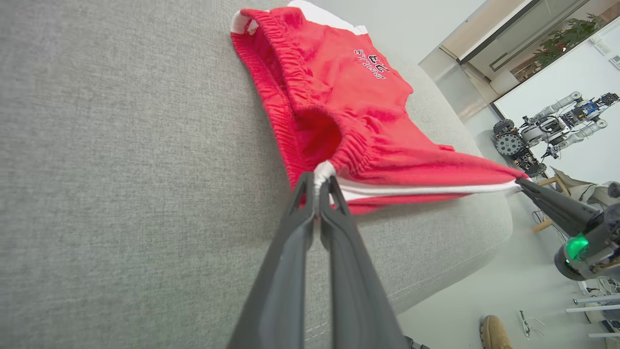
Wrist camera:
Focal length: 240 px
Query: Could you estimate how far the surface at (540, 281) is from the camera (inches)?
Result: 49.5
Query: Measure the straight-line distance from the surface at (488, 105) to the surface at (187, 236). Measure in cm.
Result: 415.7
